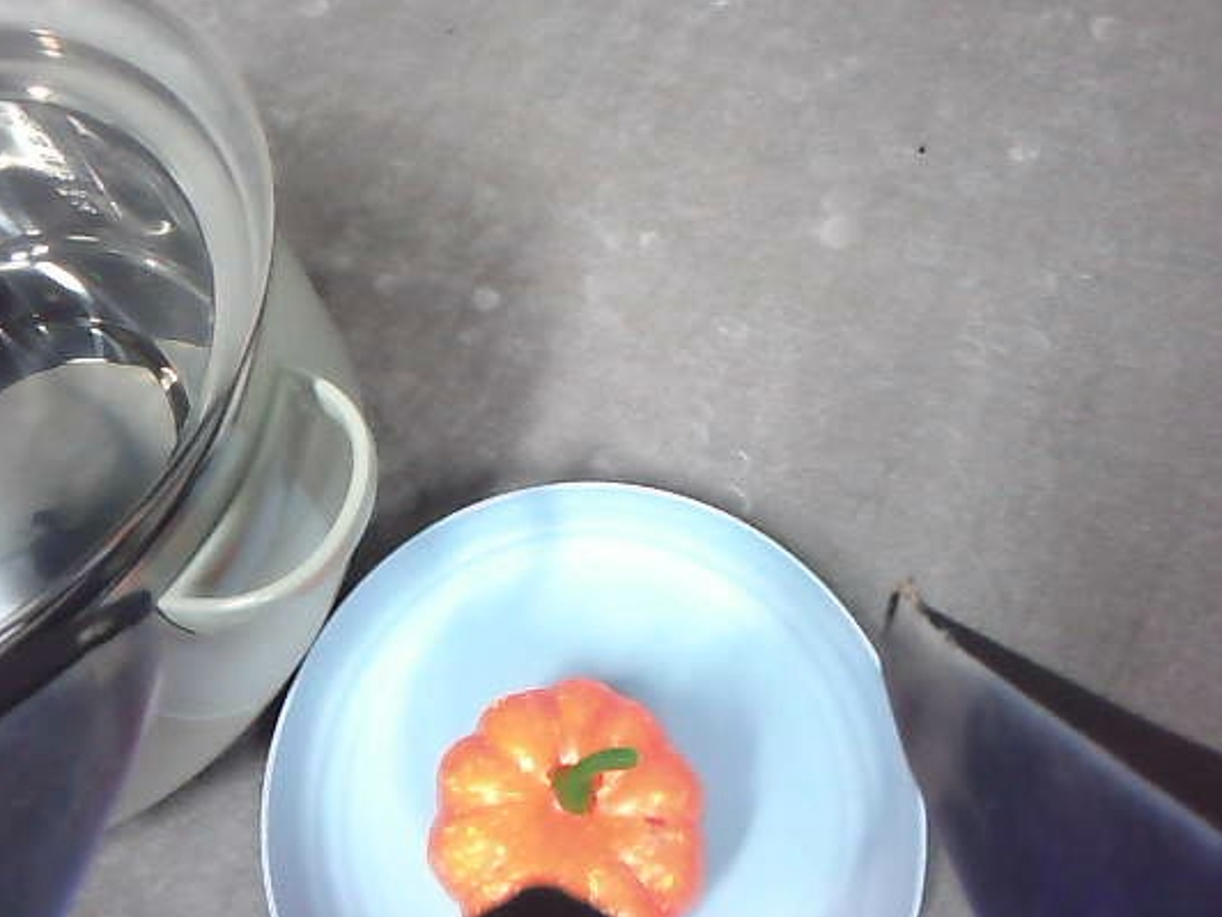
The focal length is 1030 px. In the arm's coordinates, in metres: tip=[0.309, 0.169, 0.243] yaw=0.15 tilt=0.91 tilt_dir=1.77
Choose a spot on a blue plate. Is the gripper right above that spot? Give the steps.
Blue plate: pixel (784, 676)
Going straight down, the gripper lands at: (558, 837)
Error right in the picture ≈ 0.074 m
Error up in the picture ≈ 0.056 m
Picture right, in the arm's axes = (cos(yaw), sin(yaw)) = (cos(0.15), sin(0.15)) = (0.989, 0.149)
Picture up, in the arm's axes = (-sin(yaw), cos(yaw)) = (-0.149, 0.989)
Move = error right · picture right + error up · picture up = 0.074 · (0.989, 0.149) + 0.056 · (-0.149, 0.989) = (0.065, 0.066) m
Goal = tip + move = (0.309, 0.169) + (0.065, 0.066) = (0.374, 0.235) m
Length of the move = √(0.065² + 0.066²) = 0.093 m
Lined up (within 0.02 m)? 0.093 ≥ 0.02, so no
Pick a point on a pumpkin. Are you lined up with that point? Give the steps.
Pumpkin: pixel (566, 819)
Going straight down, the gripper lands at: (558, 837)
Error right in the picture ≈ 0.002 m
Error up in the picture ≈ 0.004 m
Picture right, in the arm's axes = (cos(yaw), sin(yaw)) = (cos(0.15), sin(0.15)) = (0.989, 0.149)
Picture up, in the arm's axes = (-sin(yaw), cos(yaw)) = (-0.149, 0.989)
Move = error right · picture right + error up · picture up = 0.002 · (0.989, 0.149) + 0.004 · (-0.149, 0.989) = (0.001, 0.004) m
Goal = tip + move = (0.309, 0.169) + (0.001, 0.004) = (0.310, 0.173) m
Length of the move = √(0.001² + 0.004²) = 0.004 m
Lined up (within 0.02 m)? 0.004 < 0.02, so yes
